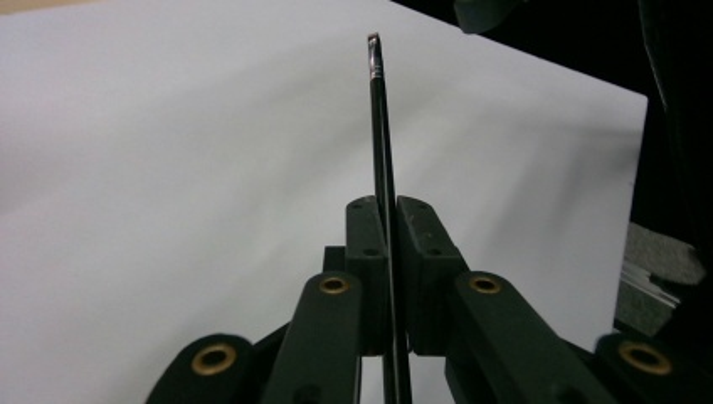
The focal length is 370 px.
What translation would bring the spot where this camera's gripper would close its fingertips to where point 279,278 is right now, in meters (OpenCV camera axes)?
(-0.048, 0.031, 0.069)

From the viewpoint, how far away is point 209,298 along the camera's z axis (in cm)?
16.7

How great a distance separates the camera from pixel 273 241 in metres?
0.198

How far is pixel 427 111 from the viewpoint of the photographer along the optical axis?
33.7 centimetres

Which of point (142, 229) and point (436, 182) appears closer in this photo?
point (142, 229)

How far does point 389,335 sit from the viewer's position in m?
0.081

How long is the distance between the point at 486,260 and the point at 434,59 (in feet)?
0.972

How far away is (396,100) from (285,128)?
11.9cm

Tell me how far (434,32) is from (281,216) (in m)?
0.415

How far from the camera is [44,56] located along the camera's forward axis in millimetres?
281

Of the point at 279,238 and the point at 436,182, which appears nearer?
the point at 279,238

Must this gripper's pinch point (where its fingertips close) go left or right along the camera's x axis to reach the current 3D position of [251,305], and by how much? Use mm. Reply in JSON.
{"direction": "left", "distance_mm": 58}

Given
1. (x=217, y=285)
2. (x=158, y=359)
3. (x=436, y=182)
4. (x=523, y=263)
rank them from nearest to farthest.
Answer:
(x=158, y=359) → (x=217, y=285) → (x=523, y=263) → (x=436, y=182)

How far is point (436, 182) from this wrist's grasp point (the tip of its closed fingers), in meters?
0.159

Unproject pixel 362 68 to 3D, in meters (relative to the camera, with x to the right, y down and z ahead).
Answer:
(0.006, -0.139, 0.378)

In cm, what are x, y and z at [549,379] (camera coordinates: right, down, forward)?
(2.5, 2.3, 4.7)

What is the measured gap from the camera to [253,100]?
29.5 cm

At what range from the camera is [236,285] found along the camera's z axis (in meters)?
0.175

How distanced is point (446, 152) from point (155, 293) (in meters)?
0.225

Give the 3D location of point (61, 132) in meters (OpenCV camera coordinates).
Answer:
(-0.185, -0.044, 0.226)

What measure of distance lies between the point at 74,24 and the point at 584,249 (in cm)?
45.8

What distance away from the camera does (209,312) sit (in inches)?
6.41

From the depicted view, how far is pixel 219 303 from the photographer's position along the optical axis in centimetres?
16.7

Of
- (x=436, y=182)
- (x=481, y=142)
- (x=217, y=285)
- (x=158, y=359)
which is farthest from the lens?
(x=481, y=142)

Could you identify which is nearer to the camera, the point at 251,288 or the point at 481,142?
the point at 251,288

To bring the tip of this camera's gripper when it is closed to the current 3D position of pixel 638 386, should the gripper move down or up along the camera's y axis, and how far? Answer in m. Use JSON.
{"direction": "down", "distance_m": 0.018}

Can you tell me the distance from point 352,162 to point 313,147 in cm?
3.0
